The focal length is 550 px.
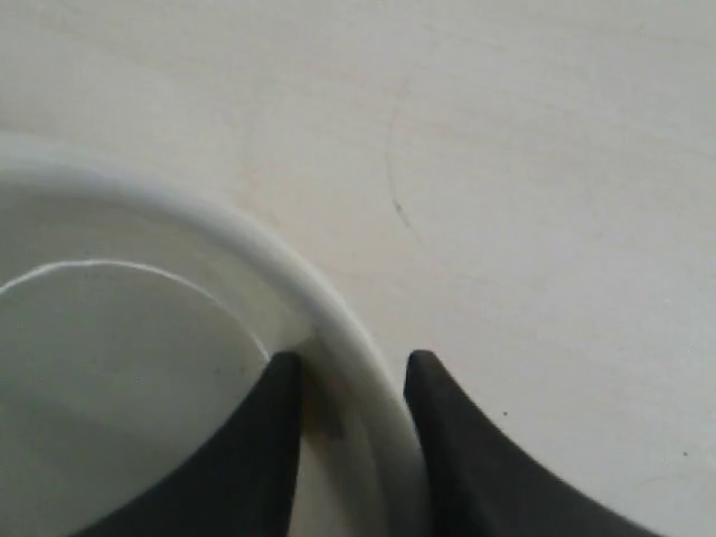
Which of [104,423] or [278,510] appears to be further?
[104,423]

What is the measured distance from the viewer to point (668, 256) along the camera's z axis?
0.132 metres

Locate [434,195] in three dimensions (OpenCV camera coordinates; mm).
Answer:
(18, -12, 125)

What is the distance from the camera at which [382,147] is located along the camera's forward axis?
12.2 centimetres

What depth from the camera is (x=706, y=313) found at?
0.135m

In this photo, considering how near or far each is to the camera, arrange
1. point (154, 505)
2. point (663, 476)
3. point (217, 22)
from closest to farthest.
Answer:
1. point (154, 505)
2. point (217, 22)
3. point (663, 476)

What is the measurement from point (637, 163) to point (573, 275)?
29 mm

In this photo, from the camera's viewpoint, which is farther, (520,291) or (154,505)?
(520,291)

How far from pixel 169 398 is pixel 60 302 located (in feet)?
0.102

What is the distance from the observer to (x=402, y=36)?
4.64 inches

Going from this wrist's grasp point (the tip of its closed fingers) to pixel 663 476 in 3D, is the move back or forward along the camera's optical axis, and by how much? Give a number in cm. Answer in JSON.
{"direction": "forward", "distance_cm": 2.2}

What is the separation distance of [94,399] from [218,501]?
70 millimetres

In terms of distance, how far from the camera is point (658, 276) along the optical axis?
0.132 metres

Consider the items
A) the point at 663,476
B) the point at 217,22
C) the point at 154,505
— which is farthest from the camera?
the point at 663,476

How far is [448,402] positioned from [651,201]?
0.074 meters

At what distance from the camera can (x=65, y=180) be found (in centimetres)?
11.5

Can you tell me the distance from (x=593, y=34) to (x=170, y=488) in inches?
4.67

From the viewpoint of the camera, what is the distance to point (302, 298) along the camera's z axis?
125 mm

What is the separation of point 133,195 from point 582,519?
100mm

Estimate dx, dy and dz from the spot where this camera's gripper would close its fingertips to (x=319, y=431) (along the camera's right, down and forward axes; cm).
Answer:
(-0.8, 0.8, 0.1)

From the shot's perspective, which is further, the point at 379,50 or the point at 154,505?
the point at 379,50

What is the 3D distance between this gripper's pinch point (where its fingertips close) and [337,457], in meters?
0.014

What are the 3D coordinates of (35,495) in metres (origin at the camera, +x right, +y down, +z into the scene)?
(-0.071, 0.055, 0.123)

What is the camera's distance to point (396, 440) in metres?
0.118

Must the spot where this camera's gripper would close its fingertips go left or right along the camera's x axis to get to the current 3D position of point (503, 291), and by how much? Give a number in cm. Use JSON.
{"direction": "right", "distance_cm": 3.5}

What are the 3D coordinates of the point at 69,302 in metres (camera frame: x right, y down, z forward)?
(-0.062, 0.012, 0.120)

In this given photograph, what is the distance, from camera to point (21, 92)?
0.114 meters
